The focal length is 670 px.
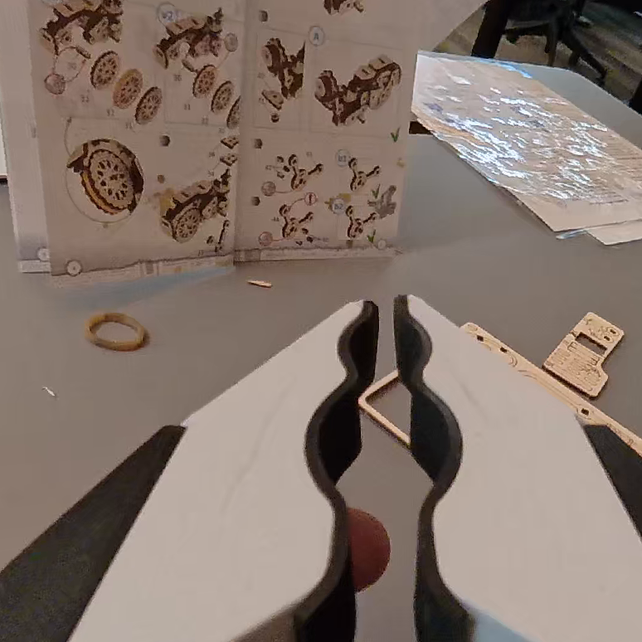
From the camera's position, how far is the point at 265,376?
0.347 feet

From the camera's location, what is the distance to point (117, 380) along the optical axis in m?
0.246

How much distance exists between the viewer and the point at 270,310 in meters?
0.296

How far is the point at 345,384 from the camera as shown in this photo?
0.102 m

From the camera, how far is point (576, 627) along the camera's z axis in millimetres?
63
